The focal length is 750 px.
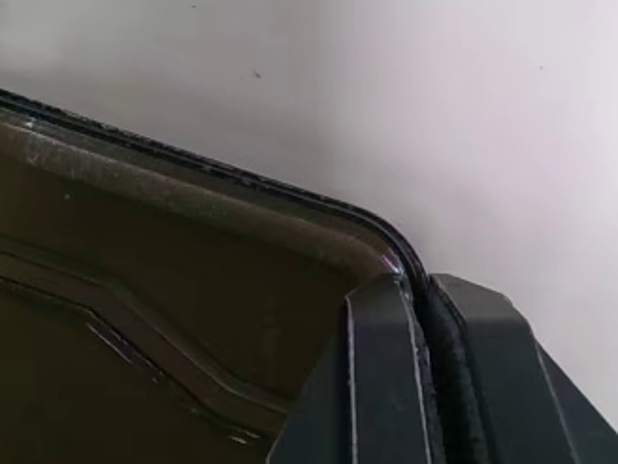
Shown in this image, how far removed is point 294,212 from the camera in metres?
0.10

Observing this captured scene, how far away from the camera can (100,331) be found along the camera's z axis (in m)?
0.10

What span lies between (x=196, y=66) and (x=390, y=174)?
0.114 feet

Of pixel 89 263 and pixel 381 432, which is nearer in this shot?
pixel 381 432

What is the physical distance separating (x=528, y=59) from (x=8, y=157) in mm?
80

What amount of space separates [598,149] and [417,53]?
0.03 metres

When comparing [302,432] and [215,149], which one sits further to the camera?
[215,149]

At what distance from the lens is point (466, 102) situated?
115mm

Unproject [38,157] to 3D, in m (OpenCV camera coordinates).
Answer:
(-0.039, -0.011, 0.108)

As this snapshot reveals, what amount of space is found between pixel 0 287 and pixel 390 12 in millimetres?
73

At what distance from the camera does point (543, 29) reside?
117mm

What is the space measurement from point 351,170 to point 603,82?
42 millimetres

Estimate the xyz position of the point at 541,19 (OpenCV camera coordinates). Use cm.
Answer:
(3.7, -3.3, 11.8)

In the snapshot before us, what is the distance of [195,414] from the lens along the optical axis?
0.336 feet

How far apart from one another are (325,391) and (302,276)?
0.109 ft

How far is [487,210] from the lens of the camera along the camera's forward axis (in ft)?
0.37

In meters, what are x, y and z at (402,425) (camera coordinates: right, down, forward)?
(0.008, 0.017, 0.065)

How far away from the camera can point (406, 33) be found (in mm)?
118

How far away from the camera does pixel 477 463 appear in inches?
2.43

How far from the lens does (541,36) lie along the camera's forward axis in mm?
117

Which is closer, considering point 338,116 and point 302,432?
point 302,432
